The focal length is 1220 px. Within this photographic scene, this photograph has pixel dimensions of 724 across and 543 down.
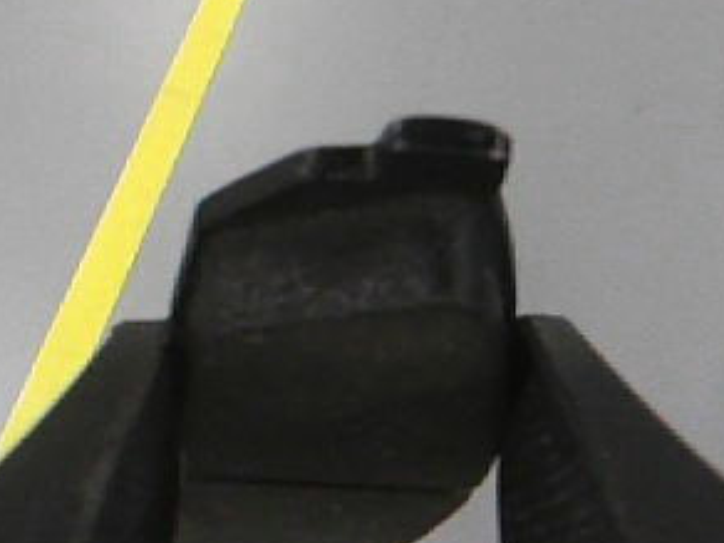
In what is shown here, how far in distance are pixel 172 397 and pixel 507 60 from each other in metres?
1.471

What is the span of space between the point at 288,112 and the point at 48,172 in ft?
0.960

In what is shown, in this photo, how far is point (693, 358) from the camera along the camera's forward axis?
1331 mm

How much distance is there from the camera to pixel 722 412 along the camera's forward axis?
129.7cm

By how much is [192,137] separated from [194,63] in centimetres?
11.9

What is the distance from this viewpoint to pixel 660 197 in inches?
56.77

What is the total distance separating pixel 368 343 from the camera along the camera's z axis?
4.44 inches

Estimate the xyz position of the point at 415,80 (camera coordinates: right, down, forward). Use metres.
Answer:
(0.067, -0.238, 1.516)

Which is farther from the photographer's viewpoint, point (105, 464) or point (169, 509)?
point (169, 509)

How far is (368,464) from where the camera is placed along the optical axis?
0.403 ft

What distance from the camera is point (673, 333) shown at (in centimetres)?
134.4

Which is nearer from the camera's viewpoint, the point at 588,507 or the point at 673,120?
the point at 588,507

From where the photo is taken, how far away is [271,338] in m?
0.112

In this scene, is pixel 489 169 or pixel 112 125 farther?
pixel 112 125

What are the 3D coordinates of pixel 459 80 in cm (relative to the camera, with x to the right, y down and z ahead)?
(12.3, -23.9, 152.0)

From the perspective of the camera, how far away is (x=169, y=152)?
1431 millimetres

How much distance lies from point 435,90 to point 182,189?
1.129 ft

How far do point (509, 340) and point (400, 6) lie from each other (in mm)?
1511

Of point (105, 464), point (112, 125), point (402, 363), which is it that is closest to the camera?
point (105, 464)

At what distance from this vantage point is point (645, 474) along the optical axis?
0.095 metres

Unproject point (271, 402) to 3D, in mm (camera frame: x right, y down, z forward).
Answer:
(-8, 12, 117)

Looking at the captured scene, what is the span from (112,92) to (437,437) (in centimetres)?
141.3

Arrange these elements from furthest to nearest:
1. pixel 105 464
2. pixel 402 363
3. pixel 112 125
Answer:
1. pixel 112 125
2. pixel 402 363
3. pixel 105 464
